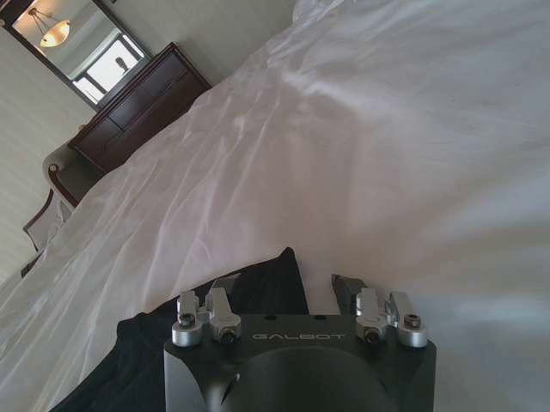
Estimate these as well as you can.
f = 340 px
**Question:** The point at [132, 387]: how much farther than the point at [445, 290] in centimeters? No need to be exact.
**Answer:** Roughly 9 cm

**Question:** The point at [456, 53]: how much farther than the point at [528, 268] in centimeters? No need to be exact.
**Answer:** Roughly 13 cm

**Question:** Which of the point at [112, 94] and the point at [151, 61] is at the front, depth-wise?
**Answer:** The point at [151, 61]

